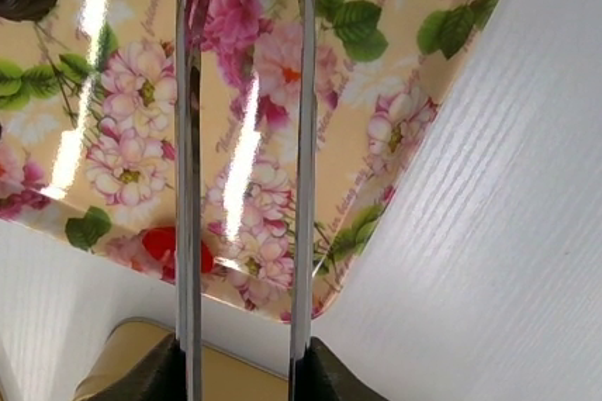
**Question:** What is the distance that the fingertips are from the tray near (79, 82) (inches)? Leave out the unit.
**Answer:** 5.6

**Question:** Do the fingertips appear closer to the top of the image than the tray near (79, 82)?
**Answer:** no

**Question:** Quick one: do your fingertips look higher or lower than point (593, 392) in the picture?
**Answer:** higher

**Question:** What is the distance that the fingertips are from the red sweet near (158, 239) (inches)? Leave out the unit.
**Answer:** 4.4

